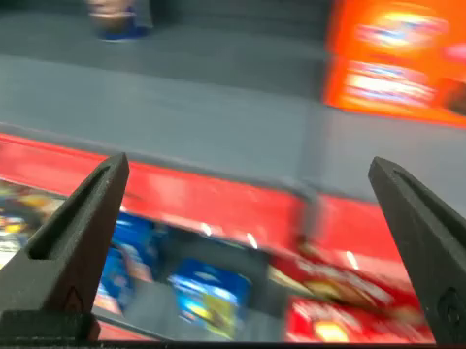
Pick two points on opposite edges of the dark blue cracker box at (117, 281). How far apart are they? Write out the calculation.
Actual size ≈ 8.9 cm
Opposite edges: (110, 310), (124, 257)
Apparent size = √((124 − 110)² + (310 − 257)²) = 55 px
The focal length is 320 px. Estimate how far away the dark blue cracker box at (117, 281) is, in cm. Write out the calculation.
Depth = focal length × actual size / apparent size = 320 × 8.9 / 55 = 51.8 cm
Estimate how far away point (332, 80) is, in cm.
23.8
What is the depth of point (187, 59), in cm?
32.9
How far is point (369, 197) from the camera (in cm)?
17.9
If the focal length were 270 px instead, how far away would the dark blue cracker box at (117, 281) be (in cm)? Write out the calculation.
Depth = focal length × actual size / apparent size = 270 × 8.9 / 55 = 43.7 cm
